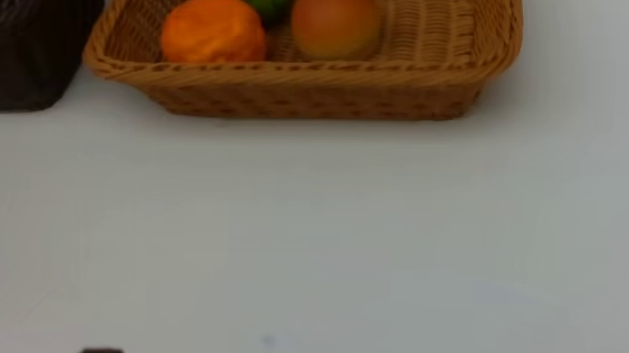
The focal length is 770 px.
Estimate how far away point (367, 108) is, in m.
0.536
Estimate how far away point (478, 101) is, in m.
0.563
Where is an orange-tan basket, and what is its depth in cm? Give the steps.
Position in the image: (303, 90)
Edge pixels: (100, 17), (523, 17)
Apparent size = 523 − 100 = 423 px
Real size ≈ 29.3 cm
Depth = focal length × real size / apparent size = 770 × 29.3 / 423 = 53.3 cm
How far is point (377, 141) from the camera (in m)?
0.544
